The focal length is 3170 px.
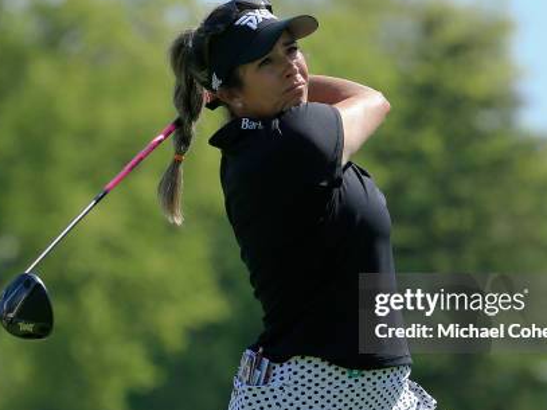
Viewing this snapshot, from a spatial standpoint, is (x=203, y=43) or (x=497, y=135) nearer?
(x=203, y=43)

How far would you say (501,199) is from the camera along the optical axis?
63.7 meters

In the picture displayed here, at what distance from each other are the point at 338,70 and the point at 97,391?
1022 centimetres

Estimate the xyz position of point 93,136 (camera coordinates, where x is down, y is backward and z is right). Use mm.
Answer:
(-1179, -54645, -3099)

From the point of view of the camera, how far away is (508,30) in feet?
209

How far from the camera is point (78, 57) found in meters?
55.6

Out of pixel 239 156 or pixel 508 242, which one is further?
pixel 508 242

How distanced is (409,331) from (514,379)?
1969 inches

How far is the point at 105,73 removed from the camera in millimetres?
55088

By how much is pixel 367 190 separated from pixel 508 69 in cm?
5516

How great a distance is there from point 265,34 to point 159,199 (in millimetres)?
1031

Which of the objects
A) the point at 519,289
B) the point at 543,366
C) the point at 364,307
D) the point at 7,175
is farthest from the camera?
the point at 543,366

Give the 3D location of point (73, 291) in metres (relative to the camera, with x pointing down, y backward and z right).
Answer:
(1.49, -54.91, -3.46)

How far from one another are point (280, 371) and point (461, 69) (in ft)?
178

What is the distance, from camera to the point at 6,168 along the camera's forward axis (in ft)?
177

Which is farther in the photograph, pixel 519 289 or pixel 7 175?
pixel 7 175

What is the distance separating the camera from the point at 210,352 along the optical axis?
66362 mm

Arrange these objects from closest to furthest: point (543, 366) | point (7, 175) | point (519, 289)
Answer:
point (519, 289)
point (7, 175)
point (543, 366)

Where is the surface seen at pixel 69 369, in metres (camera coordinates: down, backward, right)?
(2.88, -55.72, -3.59)

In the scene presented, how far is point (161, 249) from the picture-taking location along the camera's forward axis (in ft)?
187

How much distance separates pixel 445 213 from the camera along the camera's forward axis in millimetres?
61707

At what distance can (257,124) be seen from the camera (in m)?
8.45

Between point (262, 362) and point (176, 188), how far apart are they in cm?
101
